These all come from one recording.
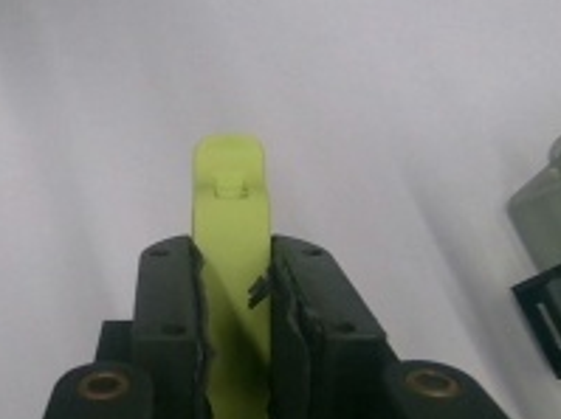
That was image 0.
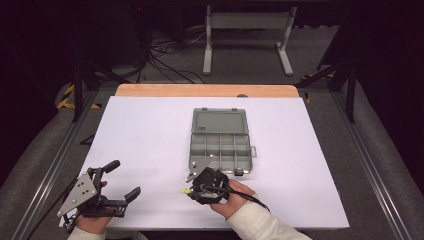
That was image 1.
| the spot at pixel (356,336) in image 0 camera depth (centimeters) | 7.2 |
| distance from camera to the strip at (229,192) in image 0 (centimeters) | 9.0 |
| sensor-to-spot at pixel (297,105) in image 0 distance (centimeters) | 19.9 |
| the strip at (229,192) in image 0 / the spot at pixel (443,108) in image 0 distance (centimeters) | 12.9 |
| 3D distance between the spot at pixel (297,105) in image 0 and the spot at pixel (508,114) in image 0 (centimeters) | 6.4 |
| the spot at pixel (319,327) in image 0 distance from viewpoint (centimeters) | 7.4 |
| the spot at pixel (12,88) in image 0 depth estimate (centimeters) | 19.3 |
